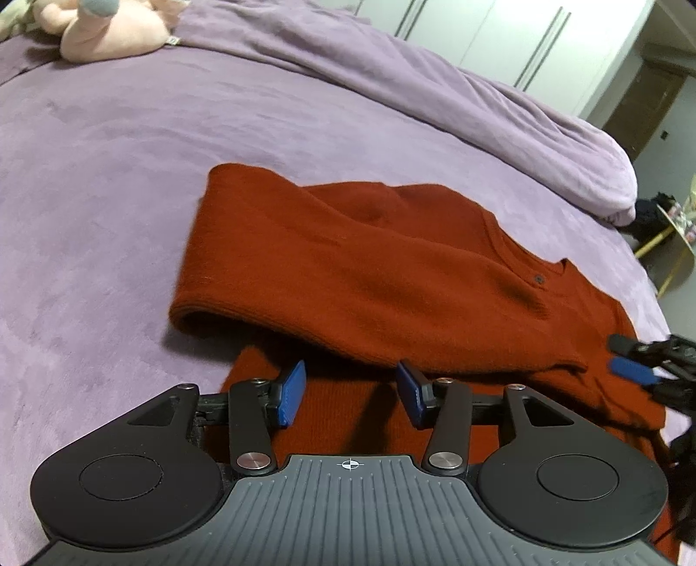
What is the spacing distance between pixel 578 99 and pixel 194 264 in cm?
235.3

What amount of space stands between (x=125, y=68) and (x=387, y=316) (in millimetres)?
623

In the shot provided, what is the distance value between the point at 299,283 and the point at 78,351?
12.7cm

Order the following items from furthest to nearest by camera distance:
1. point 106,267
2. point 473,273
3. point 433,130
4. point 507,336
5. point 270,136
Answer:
point 433,130 → point 270,136 → point 473,273 → point 507,336 → point 106,267

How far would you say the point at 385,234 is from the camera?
0.220 meters

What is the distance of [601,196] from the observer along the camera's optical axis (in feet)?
2.070

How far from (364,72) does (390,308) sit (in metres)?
0.585

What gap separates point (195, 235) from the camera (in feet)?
0.525

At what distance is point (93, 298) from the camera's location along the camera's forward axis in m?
0.144

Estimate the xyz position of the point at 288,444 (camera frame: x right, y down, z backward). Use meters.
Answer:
(-0.027, 0.070, -0.131)

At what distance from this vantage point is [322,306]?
0.523 ft

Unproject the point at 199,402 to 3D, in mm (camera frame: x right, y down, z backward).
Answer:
(-46, 35, -88)

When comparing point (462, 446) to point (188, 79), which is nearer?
point (462, 446)

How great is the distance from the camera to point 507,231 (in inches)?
15.21

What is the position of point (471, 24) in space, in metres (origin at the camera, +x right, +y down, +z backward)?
(0.741, -1.596, -1.380)

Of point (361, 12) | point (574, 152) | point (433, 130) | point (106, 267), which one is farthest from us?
point (361, 12)

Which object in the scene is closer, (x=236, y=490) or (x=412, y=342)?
(x=236, y=490)

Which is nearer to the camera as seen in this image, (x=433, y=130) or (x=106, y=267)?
(x=106, y=267)

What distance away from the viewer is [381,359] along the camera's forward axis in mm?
157

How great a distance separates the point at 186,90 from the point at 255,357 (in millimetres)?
422

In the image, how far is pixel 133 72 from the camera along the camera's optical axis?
368 millimetres

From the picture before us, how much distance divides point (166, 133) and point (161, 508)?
13.60 inches

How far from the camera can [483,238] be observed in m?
0.303
